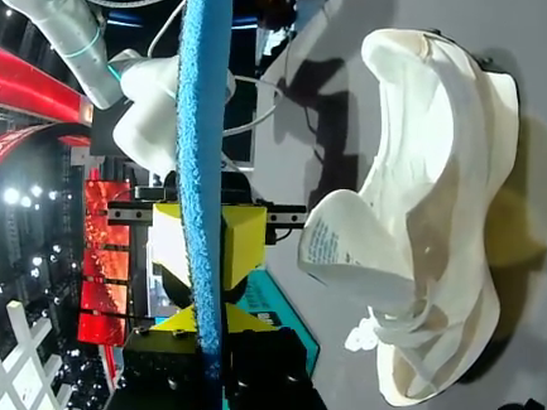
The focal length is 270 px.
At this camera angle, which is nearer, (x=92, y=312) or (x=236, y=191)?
(x=236, y=191)

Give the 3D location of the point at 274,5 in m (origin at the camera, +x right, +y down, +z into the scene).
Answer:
(0.149, -2.660, 2.868)

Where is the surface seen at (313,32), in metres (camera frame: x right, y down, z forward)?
(0.097, -0.348, 0.459)

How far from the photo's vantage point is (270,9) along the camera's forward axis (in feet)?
9.545

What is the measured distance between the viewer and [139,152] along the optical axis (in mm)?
300

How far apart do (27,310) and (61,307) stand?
48.67 inches

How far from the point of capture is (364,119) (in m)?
0.337

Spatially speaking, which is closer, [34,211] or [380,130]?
[380,130]

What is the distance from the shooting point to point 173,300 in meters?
0.194

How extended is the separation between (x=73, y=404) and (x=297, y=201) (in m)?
8.413

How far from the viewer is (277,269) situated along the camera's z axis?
65.7 cm

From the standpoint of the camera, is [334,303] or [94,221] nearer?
[334,303]

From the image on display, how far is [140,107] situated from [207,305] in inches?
12.24

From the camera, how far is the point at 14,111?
308.5 centimetres

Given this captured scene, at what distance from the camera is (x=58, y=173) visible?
16.346ft

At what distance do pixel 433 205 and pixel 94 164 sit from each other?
7685 mm

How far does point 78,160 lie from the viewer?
5674mm
